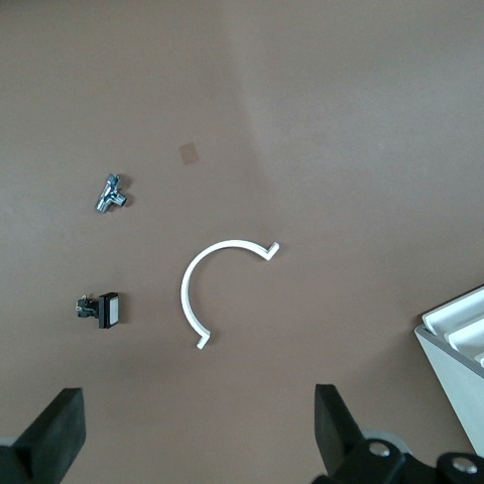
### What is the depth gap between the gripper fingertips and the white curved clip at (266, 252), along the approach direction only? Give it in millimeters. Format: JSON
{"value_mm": 427}

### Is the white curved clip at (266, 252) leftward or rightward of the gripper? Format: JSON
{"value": "right"}

